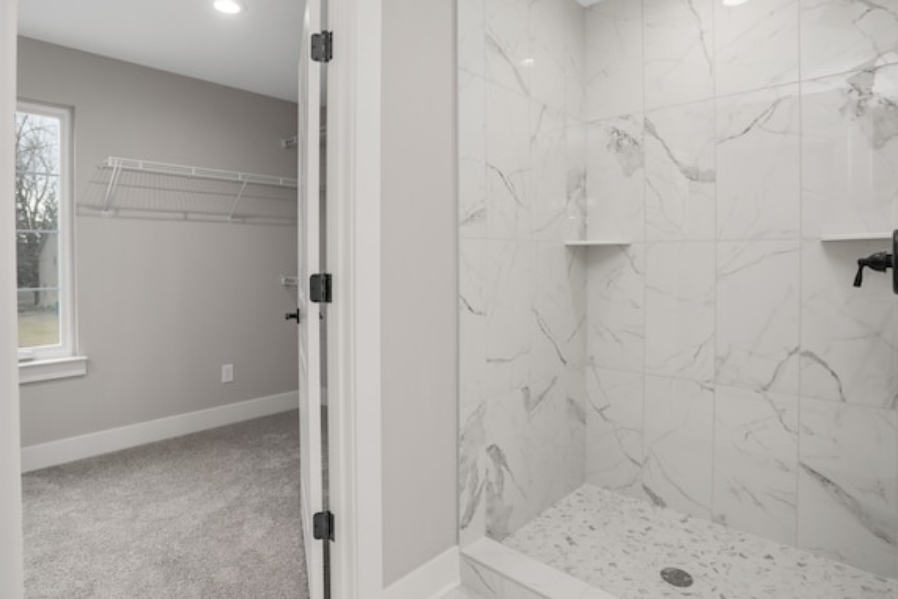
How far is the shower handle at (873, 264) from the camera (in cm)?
160.0
